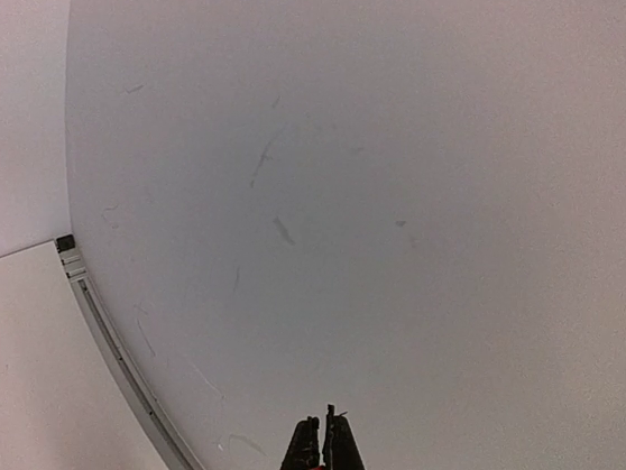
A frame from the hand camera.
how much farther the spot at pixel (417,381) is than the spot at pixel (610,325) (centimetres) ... 6
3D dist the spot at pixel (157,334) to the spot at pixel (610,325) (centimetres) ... 37
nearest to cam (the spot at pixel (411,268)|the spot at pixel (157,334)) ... spot at pixel (411,268)
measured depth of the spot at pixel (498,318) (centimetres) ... 11
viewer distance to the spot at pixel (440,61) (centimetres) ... 10
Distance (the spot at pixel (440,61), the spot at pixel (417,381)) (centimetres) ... 12
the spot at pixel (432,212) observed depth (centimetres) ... 12
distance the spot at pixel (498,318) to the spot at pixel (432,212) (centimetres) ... 4
